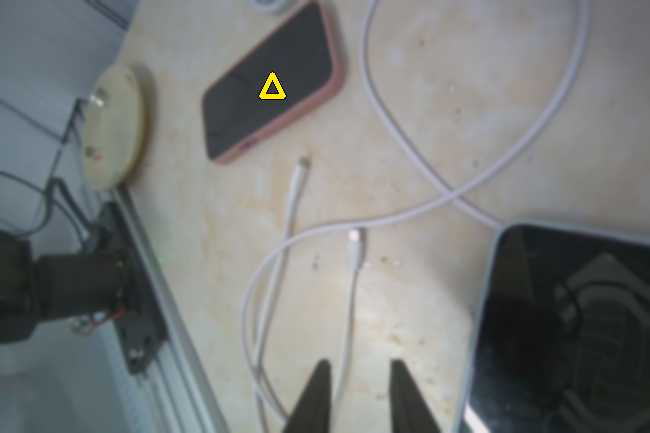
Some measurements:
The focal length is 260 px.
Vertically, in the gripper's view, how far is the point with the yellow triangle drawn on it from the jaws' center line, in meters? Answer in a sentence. Move 0.083 m up.
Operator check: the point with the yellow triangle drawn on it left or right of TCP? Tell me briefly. My answer: left.
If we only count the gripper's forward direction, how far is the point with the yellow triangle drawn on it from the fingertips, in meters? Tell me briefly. Something like 0.168 m.
